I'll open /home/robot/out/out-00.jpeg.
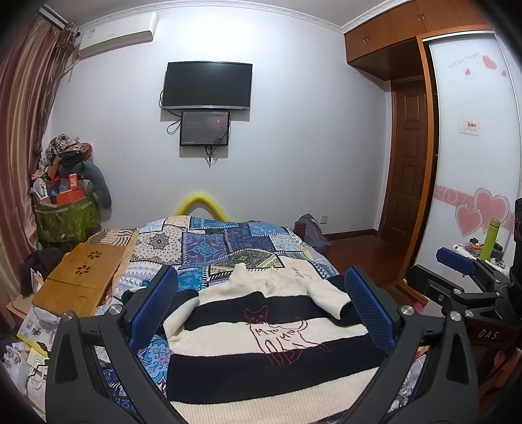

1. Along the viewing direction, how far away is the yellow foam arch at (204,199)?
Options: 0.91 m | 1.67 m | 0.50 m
1.67 m
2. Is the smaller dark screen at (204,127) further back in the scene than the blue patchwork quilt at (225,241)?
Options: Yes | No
Yes
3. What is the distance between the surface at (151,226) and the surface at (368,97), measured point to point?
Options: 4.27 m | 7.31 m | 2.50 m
2.50 m
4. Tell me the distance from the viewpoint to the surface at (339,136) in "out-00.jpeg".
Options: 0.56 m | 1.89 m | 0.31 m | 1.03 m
1.89 m
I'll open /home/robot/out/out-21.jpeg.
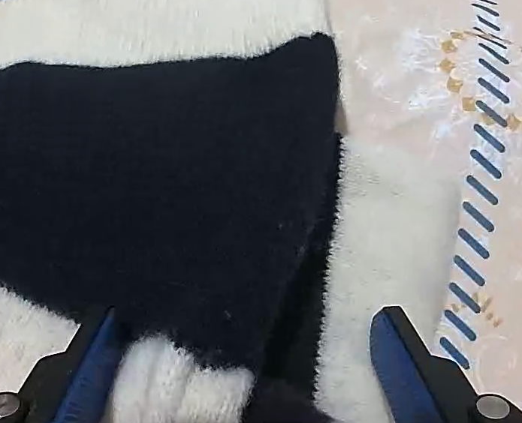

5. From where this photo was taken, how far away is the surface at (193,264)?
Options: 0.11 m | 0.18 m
0.11 m
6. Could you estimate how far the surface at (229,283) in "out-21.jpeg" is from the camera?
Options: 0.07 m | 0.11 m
0.11 m
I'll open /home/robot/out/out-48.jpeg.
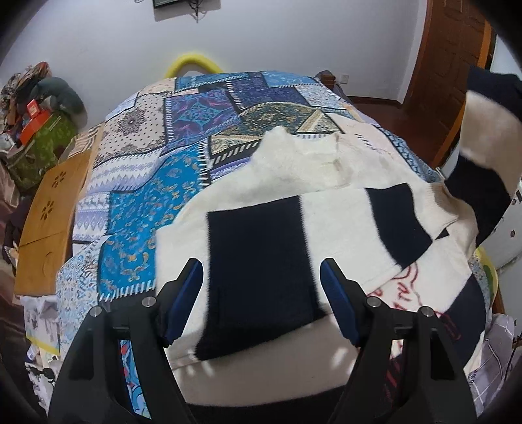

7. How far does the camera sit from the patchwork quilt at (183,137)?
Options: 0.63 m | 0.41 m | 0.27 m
0.41 m
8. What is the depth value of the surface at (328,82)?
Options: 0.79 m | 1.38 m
0.79 m
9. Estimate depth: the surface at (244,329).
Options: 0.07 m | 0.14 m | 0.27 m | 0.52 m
0.14 m
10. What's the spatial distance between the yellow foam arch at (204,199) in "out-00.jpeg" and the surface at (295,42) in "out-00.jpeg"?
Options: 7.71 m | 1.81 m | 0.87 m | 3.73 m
1.81 m
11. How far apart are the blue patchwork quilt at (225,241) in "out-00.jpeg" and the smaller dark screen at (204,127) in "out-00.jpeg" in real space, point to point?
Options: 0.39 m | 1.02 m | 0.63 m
1.02 m
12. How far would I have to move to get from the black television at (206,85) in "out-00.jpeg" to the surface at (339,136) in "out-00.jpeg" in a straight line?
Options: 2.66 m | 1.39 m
1.39 m
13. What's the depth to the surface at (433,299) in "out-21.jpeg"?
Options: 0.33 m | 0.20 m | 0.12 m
0.12 m
